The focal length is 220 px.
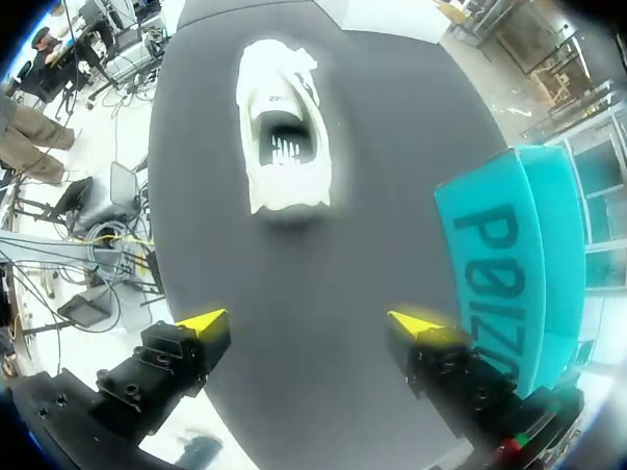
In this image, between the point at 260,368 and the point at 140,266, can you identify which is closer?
the point at 260,368

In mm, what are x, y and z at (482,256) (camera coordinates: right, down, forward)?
(209, 26, 210)

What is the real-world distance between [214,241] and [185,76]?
1.035 feet

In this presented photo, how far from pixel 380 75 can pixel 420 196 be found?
0.232m

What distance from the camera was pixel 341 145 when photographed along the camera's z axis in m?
0.277

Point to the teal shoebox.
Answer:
(520, 265)

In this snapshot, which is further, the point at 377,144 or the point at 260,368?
the point at 377,144

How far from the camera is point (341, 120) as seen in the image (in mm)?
281

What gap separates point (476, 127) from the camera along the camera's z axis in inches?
12.47

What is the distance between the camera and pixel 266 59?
0.192 meters

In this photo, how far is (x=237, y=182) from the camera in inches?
10.11

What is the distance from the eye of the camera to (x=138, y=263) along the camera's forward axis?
785 mm

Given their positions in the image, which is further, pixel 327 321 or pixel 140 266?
pixel 140 266

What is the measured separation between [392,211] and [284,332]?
20.4cm

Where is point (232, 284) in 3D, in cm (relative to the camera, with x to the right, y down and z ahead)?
(-9.6, 5.8, 24.3)

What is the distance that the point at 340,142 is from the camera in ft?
0.908

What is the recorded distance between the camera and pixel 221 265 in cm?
24.5

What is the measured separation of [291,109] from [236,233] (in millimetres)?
152
